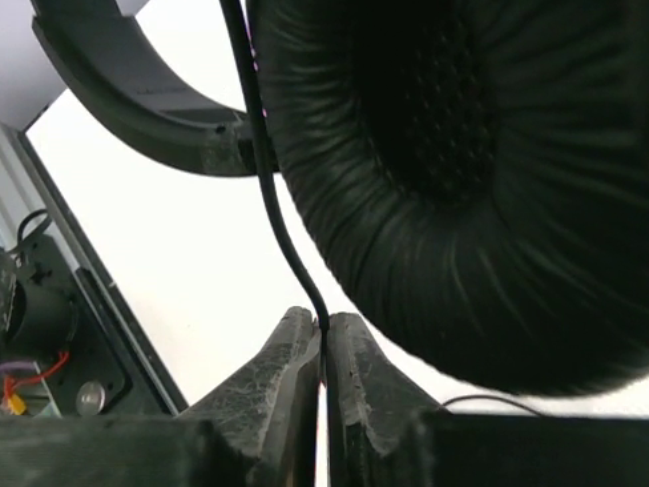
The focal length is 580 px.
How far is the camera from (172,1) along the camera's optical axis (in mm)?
608

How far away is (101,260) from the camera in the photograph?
54.0cm

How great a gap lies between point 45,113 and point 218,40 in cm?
22.4

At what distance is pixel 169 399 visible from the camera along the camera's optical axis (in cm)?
46.5

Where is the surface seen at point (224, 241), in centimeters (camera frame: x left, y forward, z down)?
(8.5, 48.9, -0.2)

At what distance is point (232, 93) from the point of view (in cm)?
53.5

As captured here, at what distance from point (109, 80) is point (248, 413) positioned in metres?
0.075

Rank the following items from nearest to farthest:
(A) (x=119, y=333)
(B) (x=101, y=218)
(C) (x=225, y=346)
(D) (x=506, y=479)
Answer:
(D) (x=506, y=479)
(C) (x=225, y=346)
(A) (x=119, y=333)
(B) (x=101, y=218)

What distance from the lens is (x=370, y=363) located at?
104mm

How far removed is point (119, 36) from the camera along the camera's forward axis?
0.132m

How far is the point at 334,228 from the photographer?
0.237 feet

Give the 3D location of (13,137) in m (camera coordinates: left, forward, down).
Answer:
(0.346, 0.644, -0.118)

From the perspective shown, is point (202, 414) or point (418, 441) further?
point (202, 414)

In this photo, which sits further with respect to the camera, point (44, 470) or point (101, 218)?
point (101, 218)

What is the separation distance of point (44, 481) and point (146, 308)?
493 mm

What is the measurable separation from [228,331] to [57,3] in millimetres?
356

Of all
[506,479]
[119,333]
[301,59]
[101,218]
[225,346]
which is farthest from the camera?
[101,218]

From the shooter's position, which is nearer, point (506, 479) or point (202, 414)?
point (506, 479)

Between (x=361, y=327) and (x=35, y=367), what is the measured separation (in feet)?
1.535

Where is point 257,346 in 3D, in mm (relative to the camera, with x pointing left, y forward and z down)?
(52, 447, 80)

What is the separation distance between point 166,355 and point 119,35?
384 mm

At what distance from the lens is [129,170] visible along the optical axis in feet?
1.834

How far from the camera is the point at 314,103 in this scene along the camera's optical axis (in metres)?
0.074
